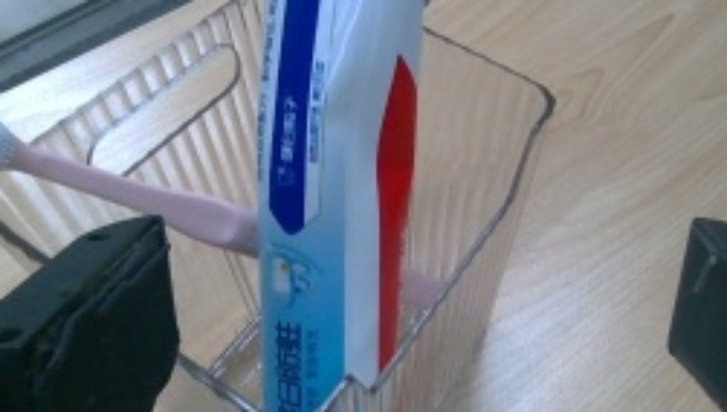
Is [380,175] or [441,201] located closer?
[380,175]

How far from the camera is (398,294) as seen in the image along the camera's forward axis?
6.91 inches

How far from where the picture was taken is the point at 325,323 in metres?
0.16

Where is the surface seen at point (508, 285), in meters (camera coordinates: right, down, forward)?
(0.058, 0.032, 0.247)

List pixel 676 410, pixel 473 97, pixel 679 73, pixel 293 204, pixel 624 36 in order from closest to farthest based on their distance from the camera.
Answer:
pixel 293 204
pixel 473 97
pixel 676 410
pixel 679 73
pixel 624 36

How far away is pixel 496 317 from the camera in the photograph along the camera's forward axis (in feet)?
0.78

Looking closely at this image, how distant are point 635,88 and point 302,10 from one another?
228 millimetres

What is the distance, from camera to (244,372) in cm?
22.9

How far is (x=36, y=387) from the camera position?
66 mm

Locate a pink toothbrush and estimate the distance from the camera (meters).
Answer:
(44,166), 0.142 meters

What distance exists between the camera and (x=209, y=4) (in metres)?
0.40

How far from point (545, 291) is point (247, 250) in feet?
0.41

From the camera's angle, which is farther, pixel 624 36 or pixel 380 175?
pixel 624 36

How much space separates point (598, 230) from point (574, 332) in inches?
2.06

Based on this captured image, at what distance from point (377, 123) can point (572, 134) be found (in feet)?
0.56

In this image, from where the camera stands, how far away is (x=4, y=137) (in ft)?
0.43

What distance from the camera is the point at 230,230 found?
0.17 metres

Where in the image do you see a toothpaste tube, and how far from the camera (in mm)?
[331, 132], 155 mm

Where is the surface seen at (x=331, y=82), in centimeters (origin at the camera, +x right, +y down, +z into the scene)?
(-0.7, -2.9, 15.2)
